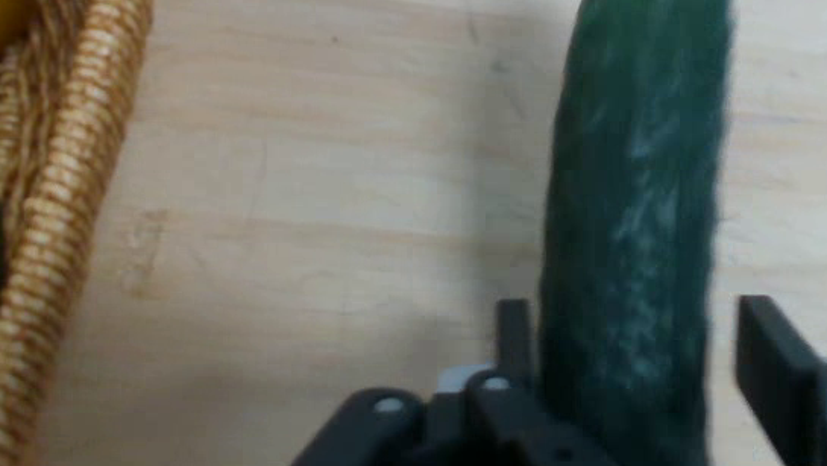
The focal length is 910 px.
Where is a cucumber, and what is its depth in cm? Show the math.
Position in the image: (638, 152)
Endpoints: (551, 175), (715, 185)
Apparent span = √((715 − 551)² + (185 − 175)²) = 164 px
Actual span ≈ 3.1 cm
Distance from the camera = focal length × actual span ÷ apparent span = 910 × 3.1 ÷ 164 = 17.2 cm
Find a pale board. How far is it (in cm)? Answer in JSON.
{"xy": [336, 182], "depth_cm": 24.7}
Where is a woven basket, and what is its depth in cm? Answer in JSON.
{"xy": [91, 152], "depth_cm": 16.8}
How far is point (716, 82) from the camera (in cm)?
17.6
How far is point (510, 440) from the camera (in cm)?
12.4
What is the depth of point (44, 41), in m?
0.238
